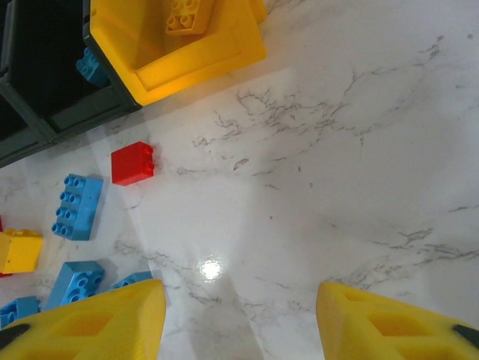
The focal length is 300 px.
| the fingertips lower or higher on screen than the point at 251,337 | higher |
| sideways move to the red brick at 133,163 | left by 10 cm |
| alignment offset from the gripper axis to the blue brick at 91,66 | left by 16 cm and up by 5 cm |
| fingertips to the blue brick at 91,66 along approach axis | 27 cm |
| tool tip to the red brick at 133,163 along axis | 18 cm |
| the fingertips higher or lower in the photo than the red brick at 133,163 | lower |
